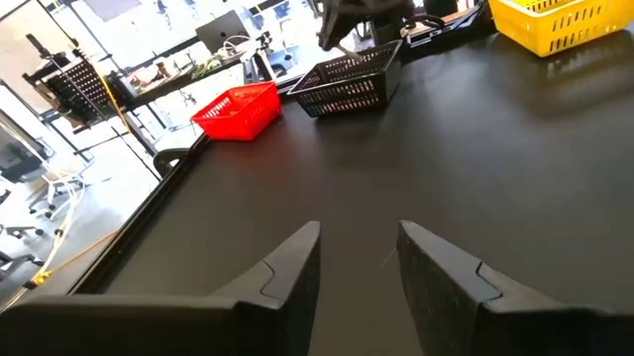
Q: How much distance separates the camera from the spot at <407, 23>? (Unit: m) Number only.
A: 0.542
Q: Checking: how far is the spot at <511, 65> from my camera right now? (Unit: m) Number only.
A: 0.398
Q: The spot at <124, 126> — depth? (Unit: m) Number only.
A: 2.562
